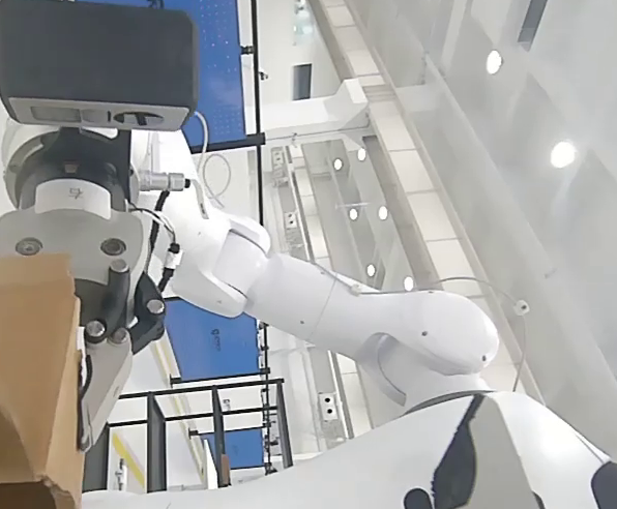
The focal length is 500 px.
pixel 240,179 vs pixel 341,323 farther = Pixel 240,179.
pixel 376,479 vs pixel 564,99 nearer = Pixel 376,479.
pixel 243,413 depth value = 3.38 m.
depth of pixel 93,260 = 0.22 m.
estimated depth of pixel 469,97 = 5.97 m.
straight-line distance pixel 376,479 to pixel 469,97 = 6.01 m.
